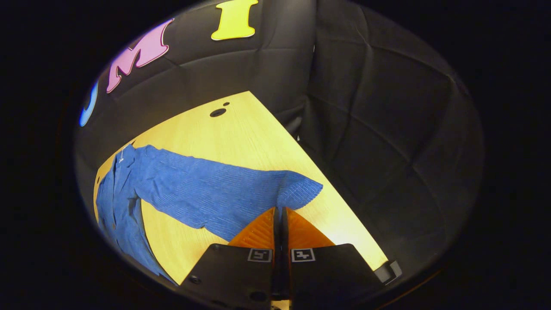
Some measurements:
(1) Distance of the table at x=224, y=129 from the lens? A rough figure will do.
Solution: Estimated at 302 mm.
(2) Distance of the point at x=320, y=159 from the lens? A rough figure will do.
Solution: Estimated at 738 mm.
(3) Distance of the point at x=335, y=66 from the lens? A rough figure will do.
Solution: Estimated at 391 mm.
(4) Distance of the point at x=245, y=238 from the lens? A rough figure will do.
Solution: Estimated at 86 mm.
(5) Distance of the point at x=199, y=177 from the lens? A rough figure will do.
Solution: Estimated at 208 mm.
